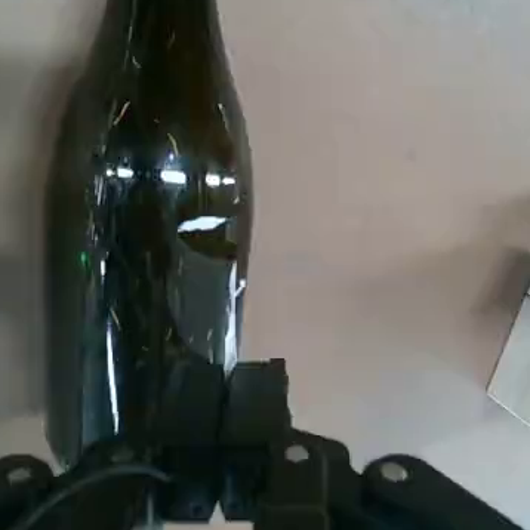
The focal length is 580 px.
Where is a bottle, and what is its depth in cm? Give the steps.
Pixel: (147, 242)
Edges: (52, 157), (249, 157)
Apparent size = 249 − 52 = 197 px
Physical size ≈ 7.5 cm
Depth = focal length × physical size ÷ apparent size = 580 × 7.5 ÷ 197 = 22.1 cm
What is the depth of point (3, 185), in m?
0.249
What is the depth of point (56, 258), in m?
0.220
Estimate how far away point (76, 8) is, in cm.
23.8
